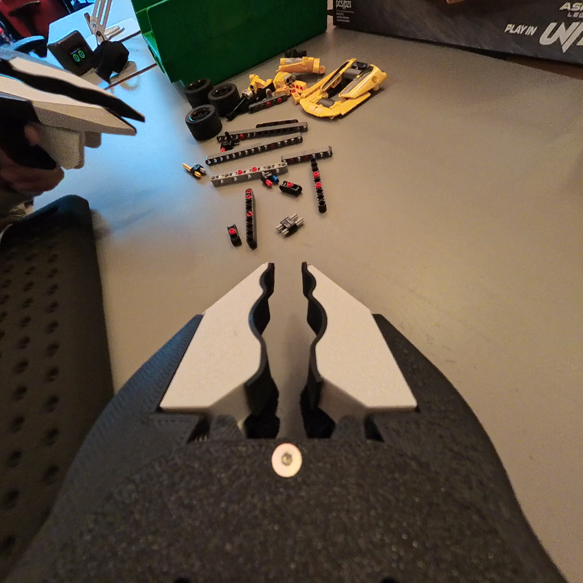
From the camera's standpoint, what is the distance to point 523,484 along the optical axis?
115mm

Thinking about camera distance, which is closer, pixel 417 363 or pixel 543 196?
pixel 417 363

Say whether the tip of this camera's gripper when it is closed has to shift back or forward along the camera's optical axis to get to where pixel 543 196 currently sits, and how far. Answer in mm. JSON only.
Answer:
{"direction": "forward", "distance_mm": 34}

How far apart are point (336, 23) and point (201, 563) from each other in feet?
2.058

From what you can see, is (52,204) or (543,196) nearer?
(543,196)

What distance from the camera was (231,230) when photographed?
0.223 m

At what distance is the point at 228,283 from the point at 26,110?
0.197 metres

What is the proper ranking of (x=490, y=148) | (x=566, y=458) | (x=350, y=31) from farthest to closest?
1. (x=350, y=31)
2. (x=490, y=148)
3. (x=566, y=458)

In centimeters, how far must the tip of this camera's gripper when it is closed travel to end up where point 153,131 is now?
38.2

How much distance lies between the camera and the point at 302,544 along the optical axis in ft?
0.130

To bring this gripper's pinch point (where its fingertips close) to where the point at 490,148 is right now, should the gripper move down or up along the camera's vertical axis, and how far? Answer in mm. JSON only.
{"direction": "up", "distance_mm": 114}

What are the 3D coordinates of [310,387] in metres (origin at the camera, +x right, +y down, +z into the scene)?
(0.006, 0.031, 0.080)

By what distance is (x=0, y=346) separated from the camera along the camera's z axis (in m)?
0.194

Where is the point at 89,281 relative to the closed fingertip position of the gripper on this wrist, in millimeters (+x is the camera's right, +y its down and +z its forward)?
(-187, 6, 74)

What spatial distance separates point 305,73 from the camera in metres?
0.365

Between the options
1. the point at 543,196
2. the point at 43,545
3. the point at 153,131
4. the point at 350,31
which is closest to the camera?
the point at 43,545

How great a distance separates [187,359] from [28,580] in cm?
4.6

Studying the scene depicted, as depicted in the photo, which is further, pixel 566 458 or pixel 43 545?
pixel 566 458

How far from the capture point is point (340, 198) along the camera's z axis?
22.8 cm

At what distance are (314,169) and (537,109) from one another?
0.216 m

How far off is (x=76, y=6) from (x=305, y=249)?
3713 mm

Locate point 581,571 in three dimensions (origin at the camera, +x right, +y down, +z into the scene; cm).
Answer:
(11.8, 11.4, 9.9)

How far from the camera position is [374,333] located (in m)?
0.086

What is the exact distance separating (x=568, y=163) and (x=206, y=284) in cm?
31.0

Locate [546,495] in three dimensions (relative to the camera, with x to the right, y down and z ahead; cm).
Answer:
(11.6, 9.3, 11.1)

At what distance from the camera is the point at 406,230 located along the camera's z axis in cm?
19.7

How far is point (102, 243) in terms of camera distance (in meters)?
0.266
